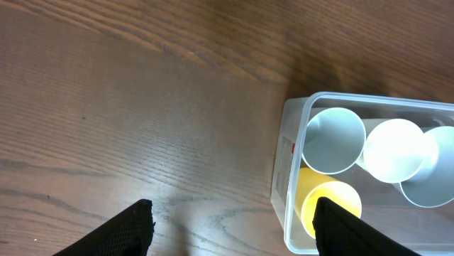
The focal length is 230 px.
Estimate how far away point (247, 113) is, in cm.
33.1
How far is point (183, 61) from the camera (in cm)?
30.8
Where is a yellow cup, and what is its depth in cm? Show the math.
Pixel: (317, 185)
Endpoints: (294, 209), (348, 184)
Size in pixels = √((348 − 294)² + (209 − 184)²) = 60 px
True size ≈ 7.1 cm
Depth = focal length × true size / size in pixels = 230 × 7.1 / 60 = 27.2 cm
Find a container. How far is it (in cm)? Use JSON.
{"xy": [418, 227], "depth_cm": 40.1}
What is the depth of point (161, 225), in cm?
34.4
